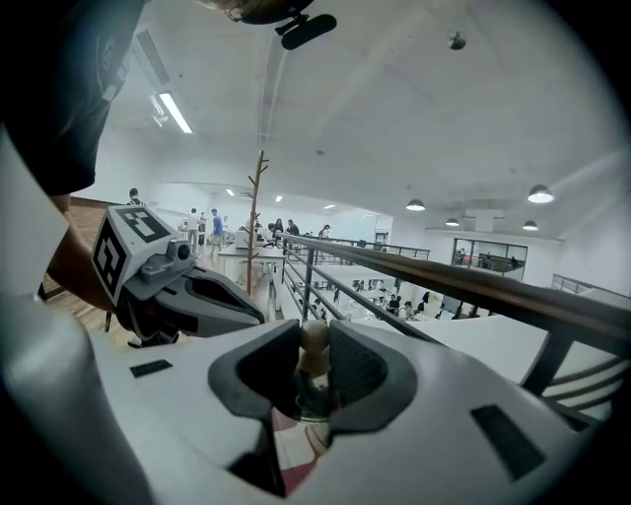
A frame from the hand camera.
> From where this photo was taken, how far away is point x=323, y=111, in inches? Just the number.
94.7
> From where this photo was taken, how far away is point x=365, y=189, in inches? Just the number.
191.9
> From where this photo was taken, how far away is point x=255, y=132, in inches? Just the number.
116.0
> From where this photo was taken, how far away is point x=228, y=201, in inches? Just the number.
267.1
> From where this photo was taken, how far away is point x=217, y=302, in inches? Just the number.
4.9
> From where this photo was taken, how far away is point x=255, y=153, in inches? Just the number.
143.9
